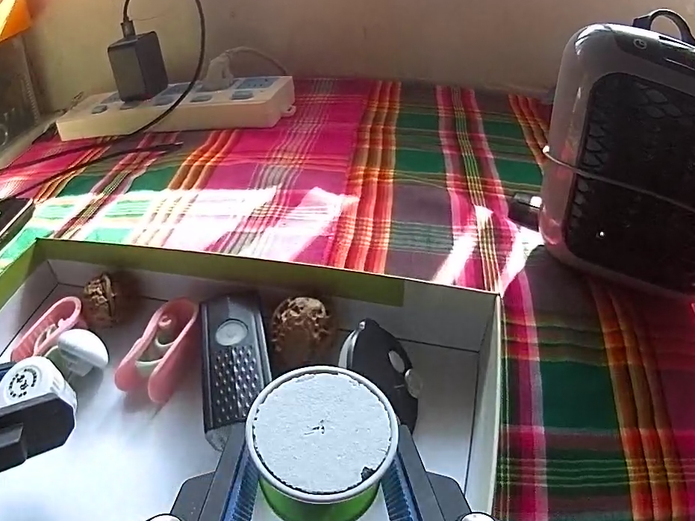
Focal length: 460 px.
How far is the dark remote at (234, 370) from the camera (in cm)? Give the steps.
True span ~ 2.6 cm
Edge pixels: (202, 371), (270, 369)
Apparent span = sqrt((270 - 202)**2 + (371 - 369)**2) = 68 px
Distance = focal length * true span / apparent span = 460 * 2.6 / 68 = 17.6 cm
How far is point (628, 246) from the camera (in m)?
0.186
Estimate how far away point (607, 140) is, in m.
0.162
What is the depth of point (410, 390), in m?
0.164
